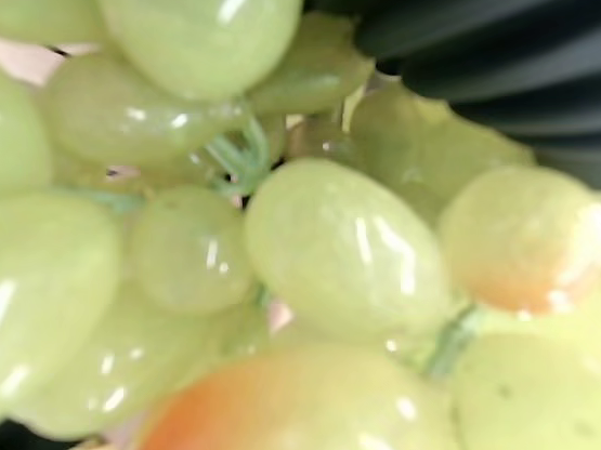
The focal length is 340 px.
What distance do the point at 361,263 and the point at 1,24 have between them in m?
0.080

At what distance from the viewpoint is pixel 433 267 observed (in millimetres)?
67

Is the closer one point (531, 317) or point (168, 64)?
point (168, 64)

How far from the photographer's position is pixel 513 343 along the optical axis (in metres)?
0.084

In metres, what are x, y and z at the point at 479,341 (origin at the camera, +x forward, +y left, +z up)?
(0.086, -0.046, -0.030)

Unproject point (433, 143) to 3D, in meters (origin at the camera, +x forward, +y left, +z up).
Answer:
(0.091, -0.036, 0.022)

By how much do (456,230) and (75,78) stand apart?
0.085 meters

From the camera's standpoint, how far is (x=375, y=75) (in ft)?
0.337

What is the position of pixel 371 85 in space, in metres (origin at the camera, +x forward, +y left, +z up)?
(0.104, -0.022, 0.042)

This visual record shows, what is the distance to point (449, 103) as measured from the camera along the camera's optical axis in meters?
0.072

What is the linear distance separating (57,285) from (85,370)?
2.1 centimetres

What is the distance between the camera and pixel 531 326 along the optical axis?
84 mm

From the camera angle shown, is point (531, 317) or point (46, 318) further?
point (531, 317)

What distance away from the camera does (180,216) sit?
7.5cm

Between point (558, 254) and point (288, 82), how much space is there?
6.6 cm

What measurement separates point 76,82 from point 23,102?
0.034ft

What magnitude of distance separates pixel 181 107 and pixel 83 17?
0.077 ft

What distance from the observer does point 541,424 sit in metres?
0.073

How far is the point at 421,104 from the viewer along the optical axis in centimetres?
9.5

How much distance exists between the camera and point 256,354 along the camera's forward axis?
2.84 inches
